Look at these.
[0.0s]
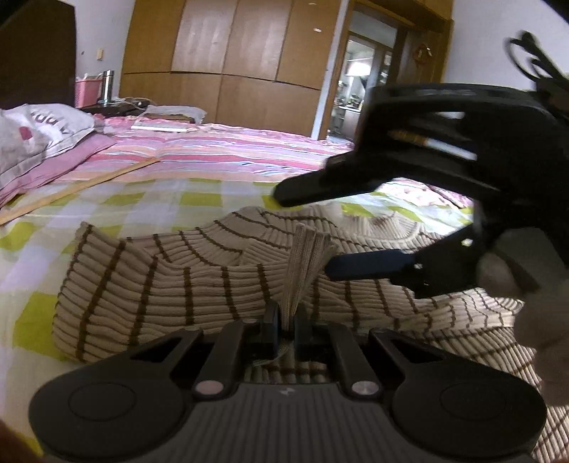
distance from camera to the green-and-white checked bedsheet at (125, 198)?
About 31 centimeters.
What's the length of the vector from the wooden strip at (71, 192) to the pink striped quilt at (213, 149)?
About 40 centimeters.
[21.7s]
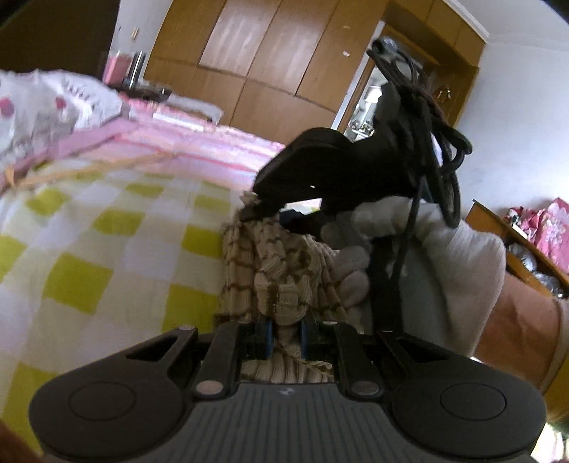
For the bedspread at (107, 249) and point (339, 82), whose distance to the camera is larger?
Point (339, 82).
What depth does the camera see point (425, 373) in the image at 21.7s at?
About 6 centimeters.
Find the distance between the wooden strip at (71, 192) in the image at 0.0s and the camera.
About 31 centimeters.
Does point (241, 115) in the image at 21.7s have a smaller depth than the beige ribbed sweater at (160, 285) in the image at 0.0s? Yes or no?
No.
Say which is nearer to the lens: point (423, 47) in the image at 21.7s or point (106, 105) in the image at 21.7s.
Point (106, 105) in the image at 21.7s.
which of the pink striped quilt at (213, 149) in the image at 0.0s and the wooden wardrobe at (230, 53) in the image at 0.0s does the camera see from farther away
The wooden wardrobe.
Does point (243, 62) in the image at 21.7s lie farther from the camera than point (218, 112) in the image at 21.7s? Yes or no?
Yes.
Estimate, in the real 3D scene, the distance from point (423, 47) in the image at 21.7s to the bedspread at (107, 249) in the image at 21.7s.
About 354 centimeters.
